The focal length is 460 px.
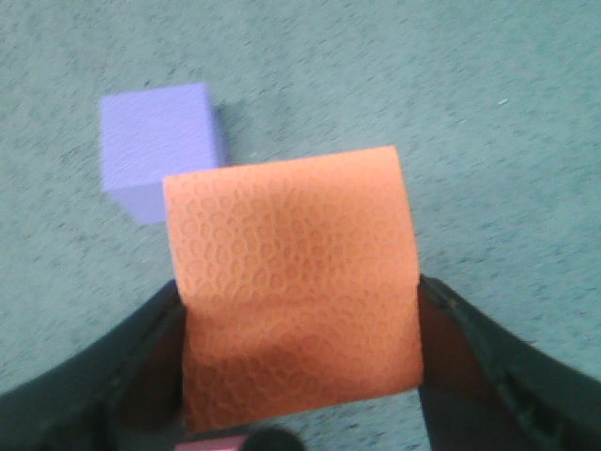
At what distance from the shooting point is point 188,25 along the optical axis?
360 millimetres

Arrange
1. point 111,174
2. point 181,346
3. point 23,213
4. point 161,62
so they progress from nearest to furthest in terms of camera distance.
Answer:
1. point 181,346
2. point 111,174
3. point 23,213
4. point 161,62

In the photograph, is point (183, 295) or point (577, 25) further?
point (577, 25)

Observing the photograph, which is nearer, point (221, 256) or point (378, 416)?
point (221, 256)

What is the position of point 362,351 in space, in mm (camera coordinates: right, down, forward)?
(14, 34, 105)

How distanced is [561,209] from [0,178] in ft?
1.227

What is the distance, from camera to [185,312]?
0.101 m

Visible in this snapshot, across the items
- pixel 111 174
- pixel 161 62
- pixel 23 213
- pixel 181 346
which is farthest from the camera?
pixel 161 62

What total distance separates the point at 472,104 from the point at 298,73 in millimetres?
129

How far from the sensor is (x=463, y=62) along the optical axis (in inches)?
13.49

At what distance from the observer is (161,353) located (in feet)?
0.290

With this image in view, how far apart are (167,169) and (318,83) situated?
0.477 ft

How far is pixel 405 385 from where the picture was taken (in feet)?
0.348

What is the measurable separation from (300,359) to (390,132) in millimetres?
245

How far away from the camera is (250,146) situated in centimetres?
32.0

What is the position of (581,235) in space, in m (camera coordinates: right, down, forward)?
(0.176, 0.019, 0.292)

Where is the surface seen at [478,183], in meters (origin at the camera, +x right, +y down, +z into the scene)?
(0.118, -0.014, 0.308)

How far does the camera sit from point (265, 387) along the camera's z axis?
0.102 meters

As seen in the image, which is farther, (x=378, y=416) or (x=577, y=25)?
(x=577, y=25)

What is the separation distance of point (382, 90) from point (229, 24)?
0.129m

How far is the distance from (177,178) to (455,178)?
244 mm

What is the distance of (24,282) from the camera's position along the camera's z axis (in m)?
0.290

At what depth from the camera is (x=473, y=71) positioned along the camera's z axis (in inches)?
13.36
